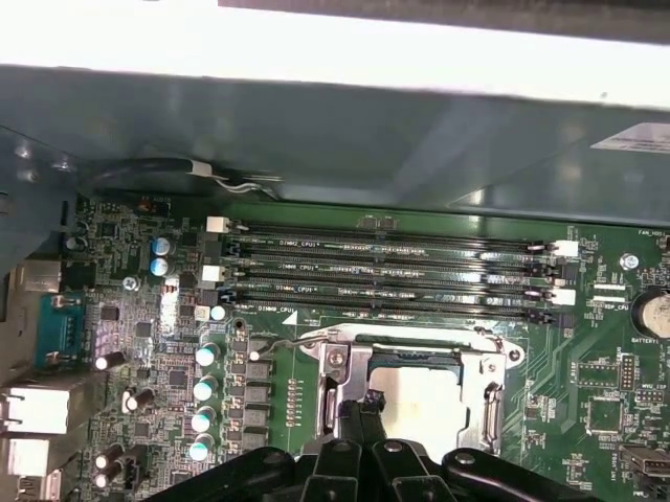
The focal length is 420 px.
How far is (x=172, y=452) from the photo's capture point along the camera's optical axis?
188 mm

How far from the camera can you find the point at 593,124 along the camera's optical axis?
0.250 ft

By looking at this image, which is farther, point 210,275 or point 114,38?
point 210,275

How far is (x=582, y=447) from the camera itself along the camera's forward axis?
0.192 metres

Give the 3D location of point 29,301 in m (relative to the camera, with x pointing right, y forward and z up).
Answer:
(-0.125, 0.169, -0.019)

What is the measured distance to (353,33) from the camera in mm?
40

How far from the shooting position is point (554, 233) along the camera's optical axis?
19.2 cm

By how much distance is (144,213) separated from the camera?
19.0cm

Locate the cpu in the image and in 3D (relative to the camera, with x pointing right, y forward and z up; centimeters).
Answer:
(424, 402), at (4.0, 18.3, -6.4)

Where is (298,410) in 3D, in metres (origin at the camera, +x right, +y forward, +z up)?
(-0.016, 0.190, -0.070)

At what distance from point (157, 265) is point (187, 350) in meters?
0.041

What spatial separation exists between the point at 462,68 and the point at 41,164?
0.137 metres

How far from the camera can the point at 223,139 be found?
0.111m

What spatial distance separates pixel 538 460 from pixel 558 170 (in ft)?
0.485

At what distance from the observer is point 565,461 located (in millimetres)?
192

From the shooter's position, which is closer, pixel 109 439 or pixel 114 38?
pixel 114 38

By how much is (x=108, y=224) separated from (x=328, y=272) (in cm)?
10.3
